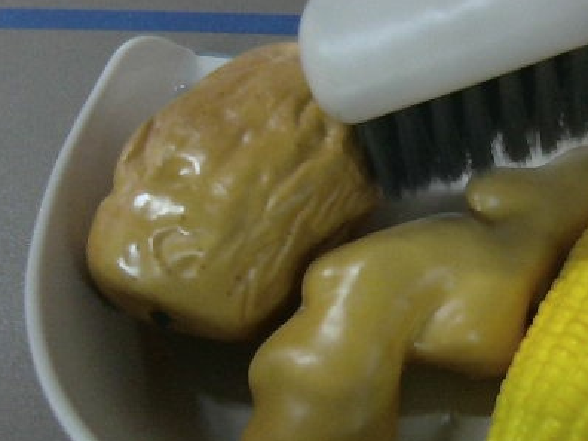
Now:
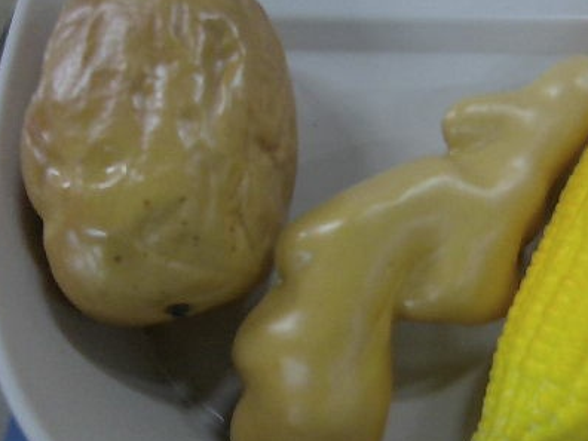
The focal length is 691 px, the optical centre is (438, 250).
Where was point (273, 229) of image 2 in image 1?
moved
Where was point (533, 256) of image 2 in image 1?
moved
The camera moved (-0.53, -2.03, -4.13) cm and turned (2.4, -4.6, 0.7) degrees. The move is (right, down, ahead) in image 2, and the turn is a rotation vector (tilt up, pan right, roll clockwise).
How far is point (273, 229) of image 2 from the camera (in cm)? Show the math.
Same point in image 1: it moved, so can't triangulate
Depth ≈ 16.5 cm
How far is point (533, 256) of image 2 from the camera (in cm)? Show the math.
Same point in image 1: it moved, so can't triangulate
Depth ≈ 17.3 cm
